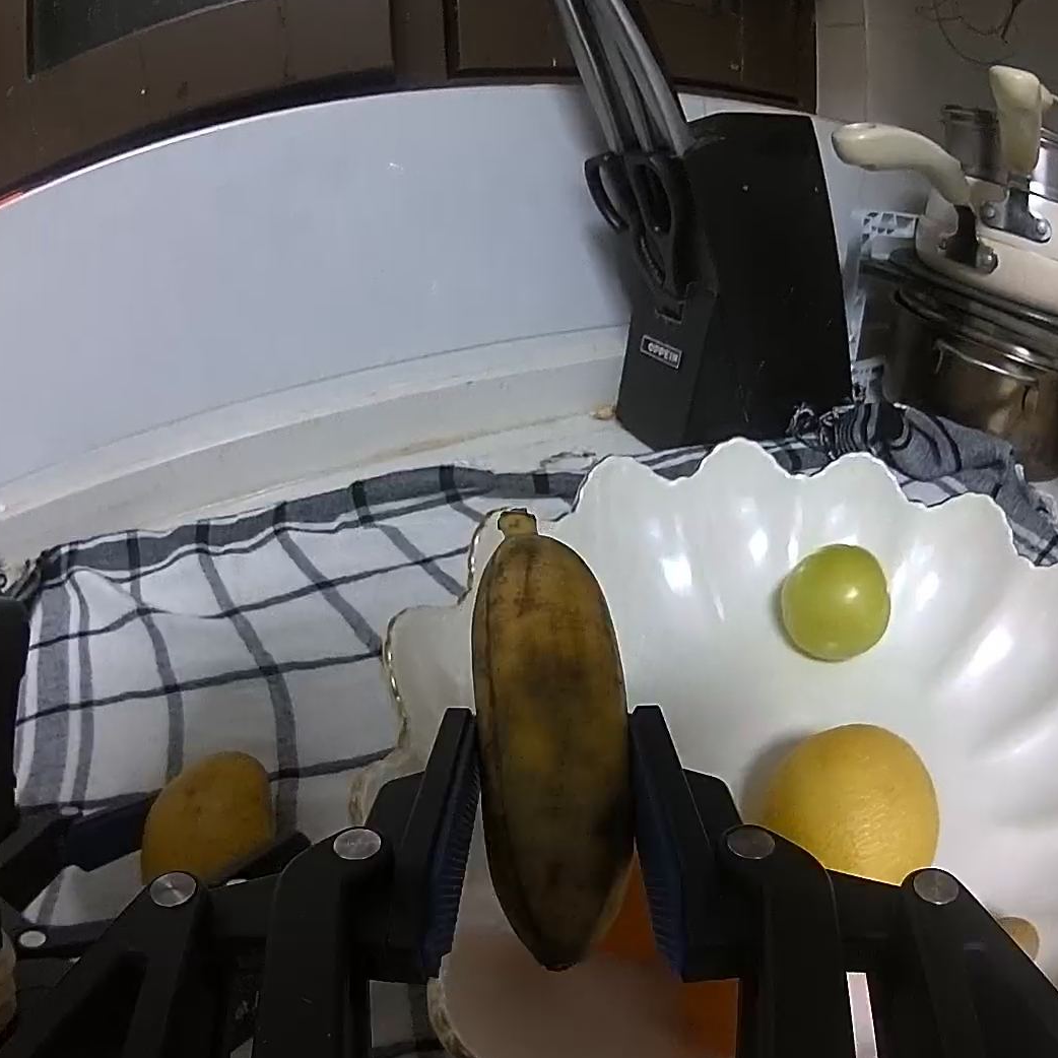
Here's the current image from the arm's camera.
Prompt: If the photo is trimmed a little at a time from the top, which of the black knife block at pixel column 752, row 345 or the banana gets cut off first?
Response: The black knife block

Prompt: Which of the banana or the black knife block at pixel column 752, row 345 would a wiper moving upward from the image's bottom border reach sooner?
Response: The banana

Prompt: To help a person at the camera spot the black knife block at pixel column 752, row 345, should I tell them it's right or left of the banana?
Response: Right

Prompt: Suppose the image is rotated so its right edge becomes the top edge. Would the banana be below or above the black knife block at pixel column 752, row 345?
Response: Below

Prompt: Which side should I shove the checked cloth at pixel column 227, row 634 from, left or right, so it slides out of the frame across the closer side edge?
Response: Right

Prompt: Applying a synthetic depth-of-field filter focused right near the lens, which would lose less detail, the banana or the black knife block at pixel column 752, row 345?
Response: The banana

